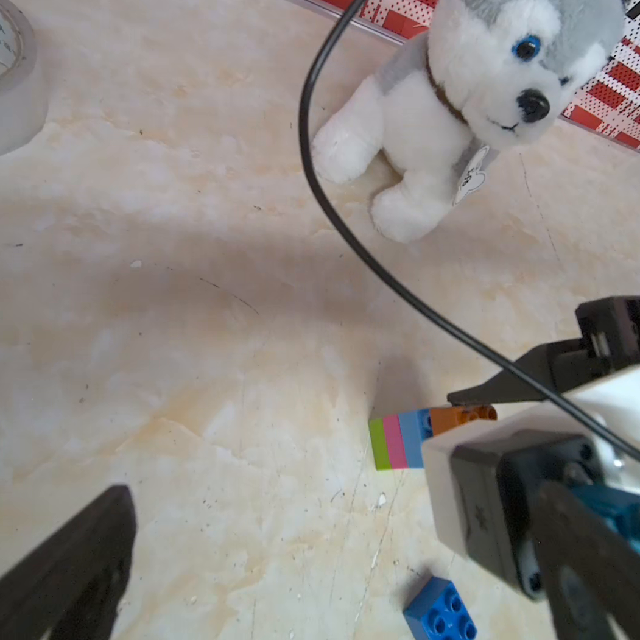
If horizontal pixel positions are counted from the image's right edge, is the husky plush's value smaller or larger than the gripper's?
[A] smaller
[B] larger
A
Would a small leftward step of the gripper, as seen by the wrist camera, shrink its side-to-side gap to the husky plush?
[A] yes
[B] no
B
